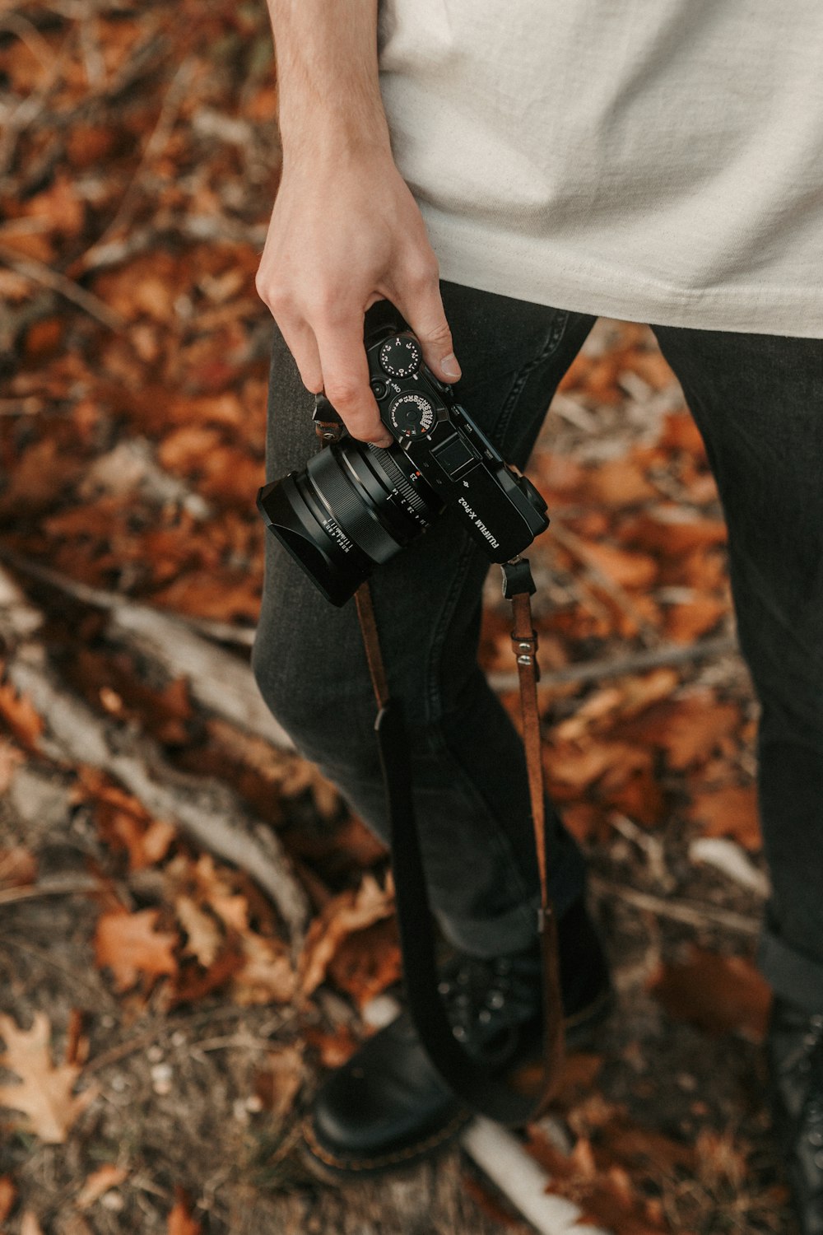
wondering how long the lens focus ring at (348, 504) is about 66 millimetres
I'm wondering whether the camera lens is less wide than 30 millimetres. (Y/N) N
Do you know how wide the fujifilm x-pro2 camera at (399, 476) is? about 148 millimetres
